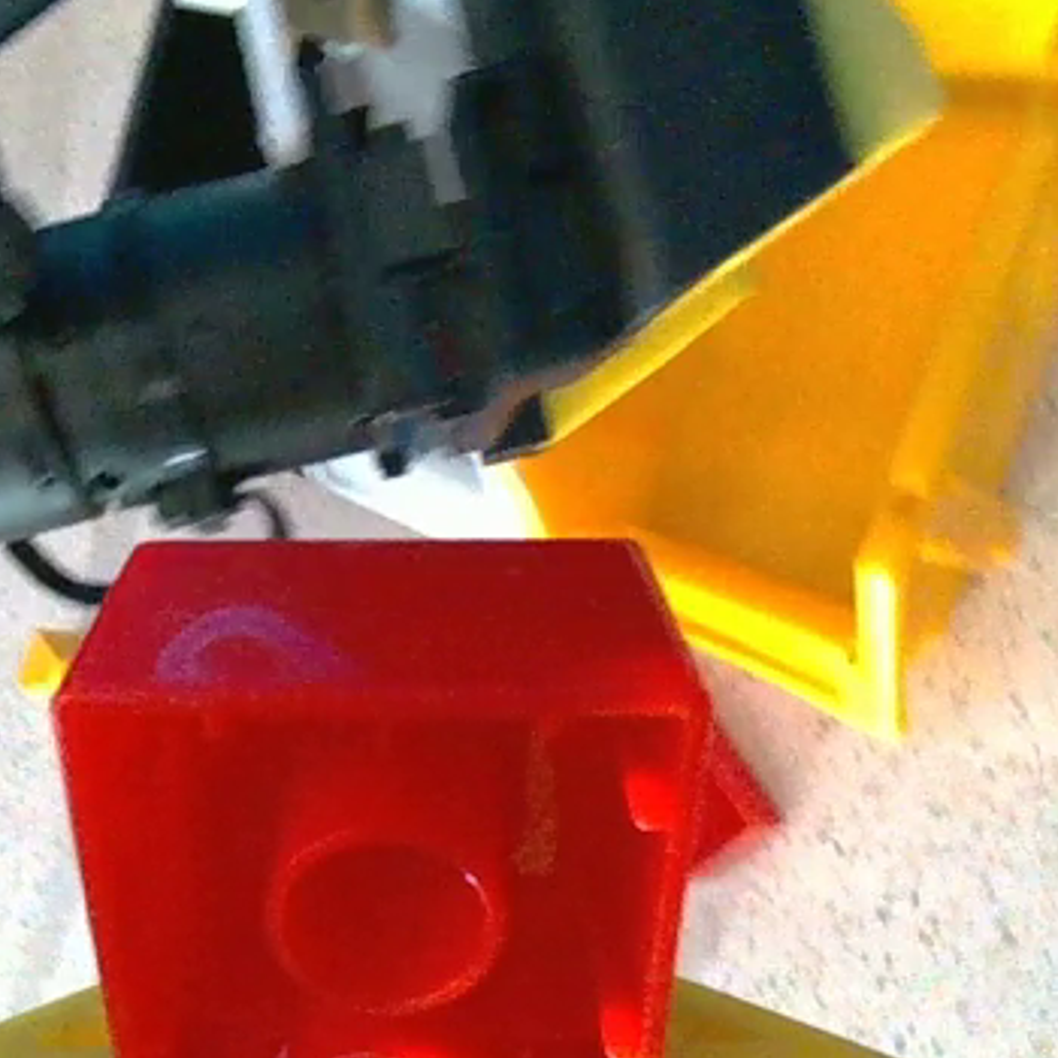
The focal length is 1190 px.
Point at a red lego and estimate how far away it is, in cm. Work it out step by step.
Pixel: (406, 790)
Edges: (93, 930), (674, 925)
Size in pixels = √((674 − 93)² + (930 − 925)²) = 581 px
True size ≈ 3.1 cm
Depth = focal length × true size ÷ size in pixels = 1190 × 3.1 ÷ 581 = 6.3 cm
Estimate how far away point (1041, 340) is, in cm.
29.4
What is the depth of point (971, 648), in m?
0.317
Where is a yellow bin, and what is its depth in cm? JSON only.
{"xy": [808, 467], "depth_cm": 35.1}
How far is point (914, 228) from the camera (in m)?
0.334
